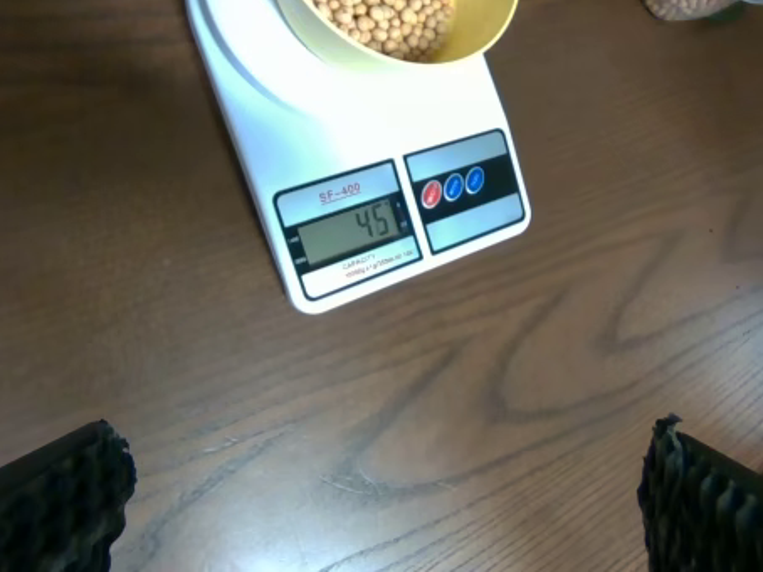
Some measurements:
How far should the jaws open to grab the display? Round it. Tell me briefly. Probably around 2 centimetres.
What's farther from the viewpoint: the display or the pale yellow bowl? Tell me briefly. The display is the more distant one.
Can u tell how long the display is
Round it. Tell me briefly. Somewhere around 5 centimetres.
I want to know how far the white kitchen scale is from the camera. Round it. Tell me briefly. 28 centimetres.
what is distance between the white kitchen scale at pixel (377, 153) and the pale yellow bowl at pixel (310, 26)
Round it. Tell me briefly. The distance is about 8 centimetres.
